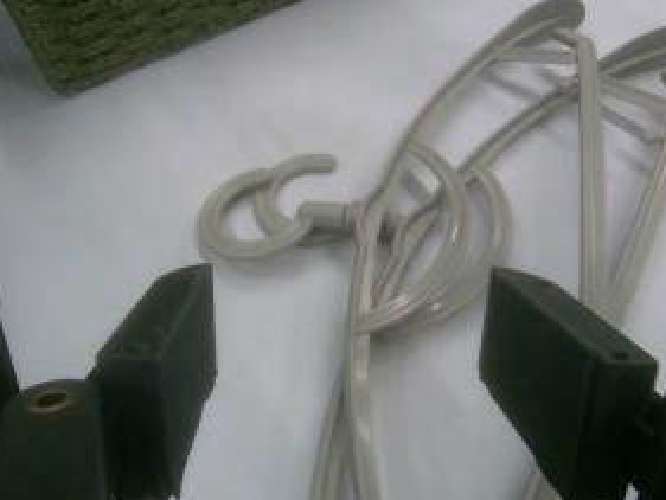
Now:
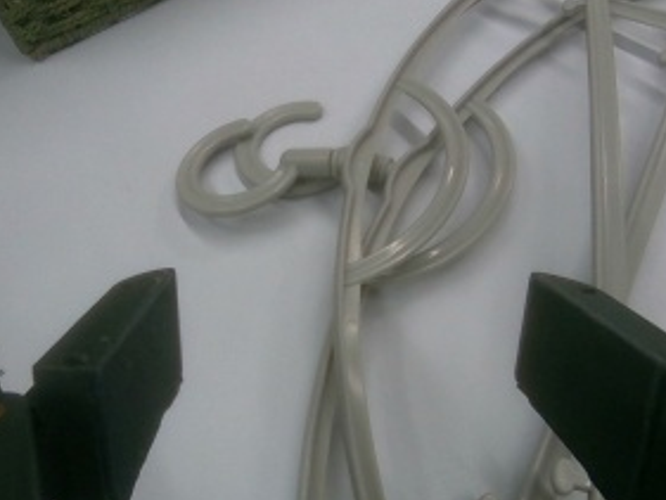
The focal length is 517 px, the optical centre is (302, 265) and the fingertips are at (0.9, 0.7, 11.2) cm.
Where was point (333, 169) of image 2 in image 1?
[346, 222]
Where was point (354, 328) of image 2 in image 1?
[363, 374]
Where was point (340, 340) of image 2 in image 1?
[349, 384]
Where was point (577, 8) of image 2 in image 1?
[571, 85]
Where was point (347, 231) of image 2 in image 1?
[358, 282]
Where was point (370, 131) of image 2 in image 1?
[382, 188]
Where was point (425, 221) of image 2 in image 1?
[431, 276]
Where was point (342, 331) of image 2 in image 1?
[352, 377]
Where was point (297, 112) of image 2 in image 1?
[312, 164]
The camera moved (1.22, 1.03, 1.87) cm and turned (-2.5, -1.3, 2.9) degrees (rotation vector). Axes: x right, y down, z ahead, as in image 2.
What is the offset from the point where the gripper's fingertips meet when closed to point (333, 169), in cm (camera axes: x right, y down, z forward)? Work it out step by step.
In image 1: (346, 222)
Lens distortion: small
Corrected for the turn = (346, 222) rotated by (2.5, 1.3, -2.9) degrees = (355, 197)
Disparity in y = 197 − 169 = 28 px
Pixels from centre = 197 − 265 = -68 px
Depth = (focal length × move down − pixels from centre × move ahead) ÷ disparity = (517 × 1.03 − (-68) × 1.87) ÷ 28 = (532.51 − (-127.16)) ÷ 28 = 659.67 ÷ 28 = 23.6 cm
Right of the camera = (x − centre x) × depth ÷ focal length = (333 − 302) × 23.6 ÷ 517 = 1.4 cm
Down from the camera = (y − centre y) × depth ÷ focal length = (169 − 265) × 23.6 ÷ 517 = -4.4 cm
Offset = (right, down, depth) − fingertips = (1.4, -4.4, 23.6) − (0.9, 0.7, 11.2) = (0.5, -5.1, 12.4) cm
Would closing now pinch that exact spot? no
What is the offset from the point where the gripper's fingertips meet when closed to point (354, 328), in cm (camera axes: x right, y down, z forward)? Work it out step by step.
In image 1: (363, 374)
Lens distortion: small
Corrected for the turn = (363, 374) rotated by (2.5, 1.3, -2.9) degrees = (379, 347)
Disparity in x = 379 − 354 = 25 px
Pixels from centre = 379 − 302 = 77 px
Depth = (focal length × move right − pixels from centre × move ahead) ÷ disparity = (517 × 1.22 − 77 × 1.87) ÷ 25 = (630.74 − 143.99) ÷ 25 = 486.75 ÷ 25 = 19.5 cm
Right of the camera = (x − centre x) × depth ÷ focal length = (354 − 302) × 19.5 ÷ 517 = 2.0 cm
Down from the camera = (y − centre y) × depth ÷ focal length = (328 − 265) × 19.5 ÷ 517 = 2.4 cm
Offset = (right, down, depth) − fingertips = (2.0, 2.4, 19.5) − (0.9, 0.7, 11.2) = (1.1, 1.7, 8.3) cm
Would closing now pinch that exact spot? no
